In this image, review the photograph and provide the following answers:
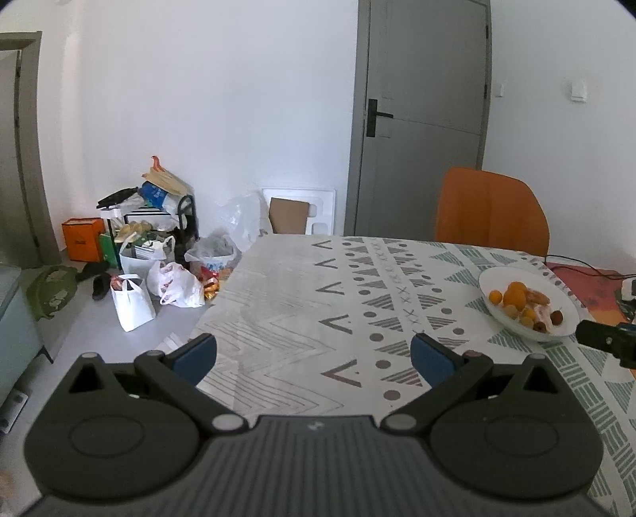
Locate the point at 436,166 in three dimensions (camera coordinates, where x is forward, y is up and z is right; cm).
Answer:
(171.2, 63.8, 77.3)

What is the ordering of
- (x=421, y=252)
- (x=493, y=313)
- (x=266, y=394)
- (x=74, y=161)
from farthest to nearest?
(x=74, y=161)
(x=421, y=252)
(x=493, y=313)
(x=266, y=394)

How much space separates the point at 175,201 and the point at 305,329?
62.69 inches

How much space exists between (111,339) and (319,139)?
166.6 cm

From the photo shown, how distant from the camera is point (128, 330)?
1.349 meters

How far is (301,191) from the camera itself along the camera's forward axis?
5.928ft

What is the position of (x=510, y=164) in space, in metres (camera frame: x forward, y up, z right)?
(1.352, 0.581, 1.114)

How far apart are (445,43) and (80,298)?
9.559 ft

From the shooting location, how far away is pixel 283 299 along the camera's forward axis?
44.1 cm

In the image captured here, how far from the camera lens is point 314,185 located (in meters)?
1.814

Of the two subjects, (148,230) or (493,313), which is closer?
(493,313)

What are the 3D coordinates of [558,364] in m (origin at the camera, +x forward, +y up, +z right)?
(0.310, -0.146, 0.360)

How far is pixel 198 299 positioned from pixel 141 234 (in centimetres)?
60.4

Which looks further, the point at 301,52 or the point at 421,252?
the point at 301,52

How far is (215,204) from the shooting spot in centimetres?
187.7

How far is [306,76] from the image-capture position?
59.01 inches

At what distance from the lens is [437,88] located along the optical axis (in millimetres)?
1478

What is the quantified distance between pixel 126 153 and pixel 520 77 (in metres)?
2.580

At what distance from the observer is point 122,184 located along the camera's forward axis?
1.794 metres

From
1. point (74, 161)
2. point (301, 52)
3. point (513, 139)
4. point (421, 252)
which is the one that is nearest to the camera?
point (421, 252)

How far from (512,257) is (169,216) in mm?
1797

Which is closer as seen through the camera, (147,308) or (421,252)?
(421,252)

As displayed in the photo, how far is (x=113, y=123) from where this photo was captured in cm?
157.8
